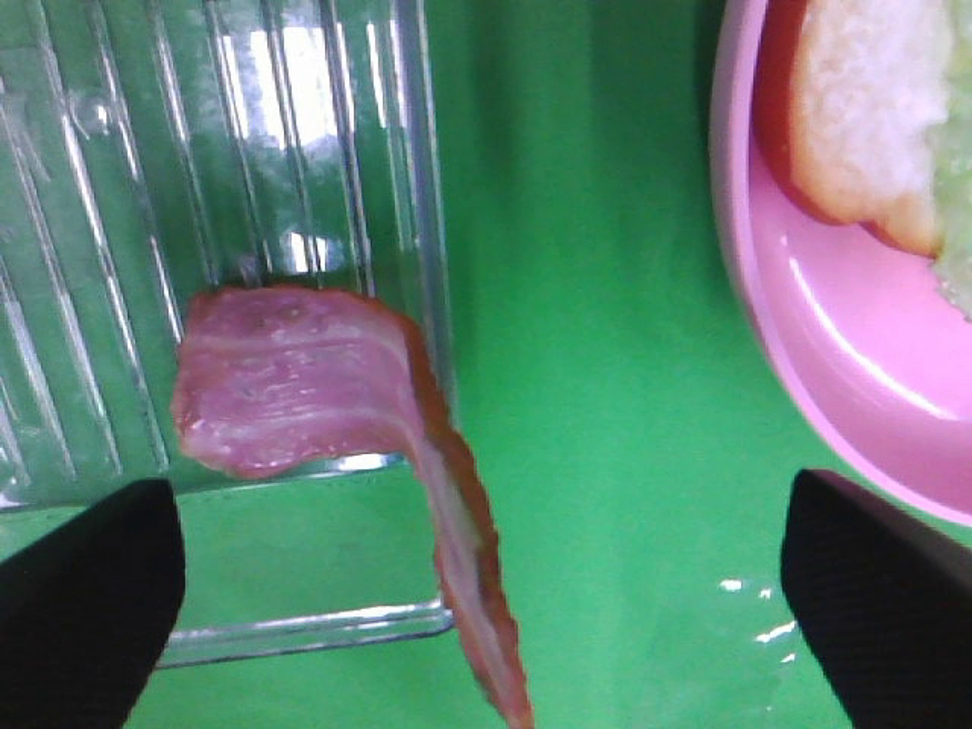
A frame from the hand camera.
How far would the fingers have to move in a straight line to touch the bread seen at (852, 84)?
10.7 cm
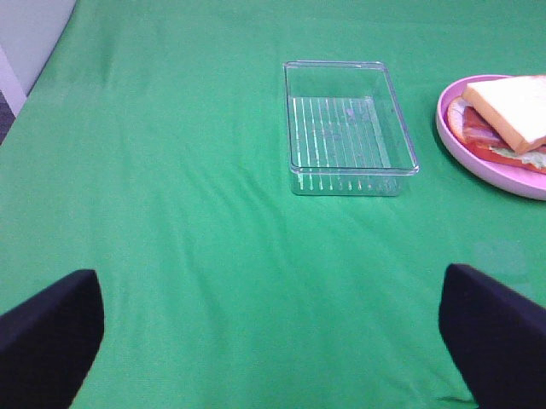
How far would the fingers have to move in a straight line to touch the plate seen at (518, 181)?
42.9 cm
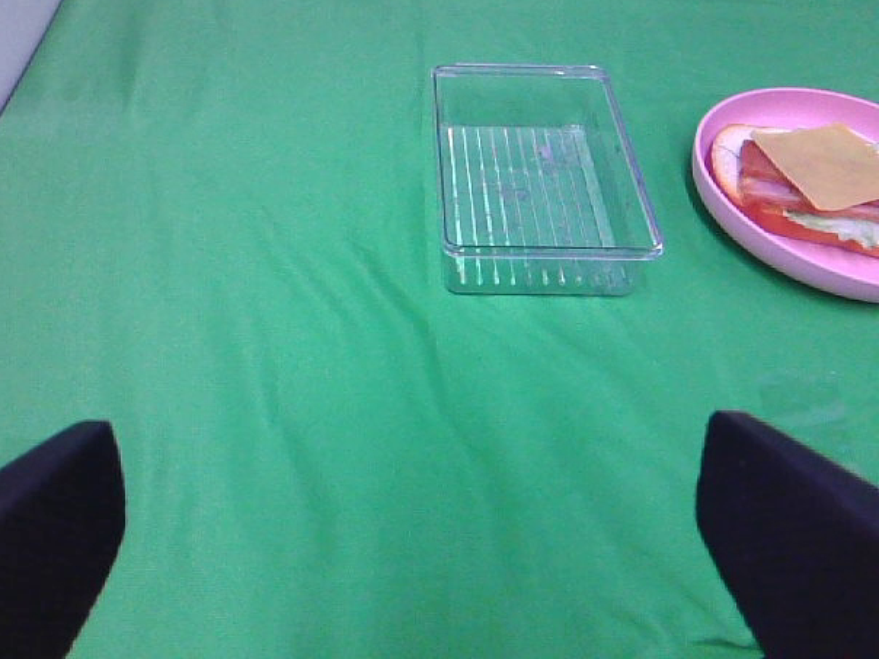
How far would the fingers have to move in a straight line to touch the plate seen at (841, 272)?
43.2 cm
